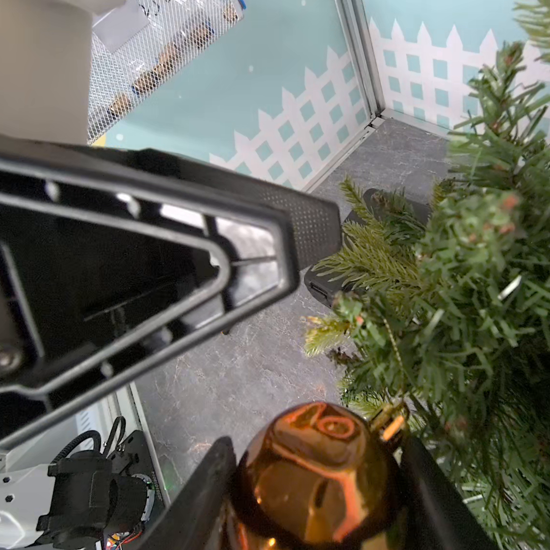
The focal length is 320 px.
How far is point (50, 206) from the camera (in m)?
0.069
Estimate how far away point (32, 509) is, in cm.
33.7
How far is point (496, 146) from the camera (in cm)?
11.3
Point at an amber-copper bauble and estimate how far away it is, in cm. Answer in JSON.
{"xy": [317, 510], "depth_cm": 6.8}
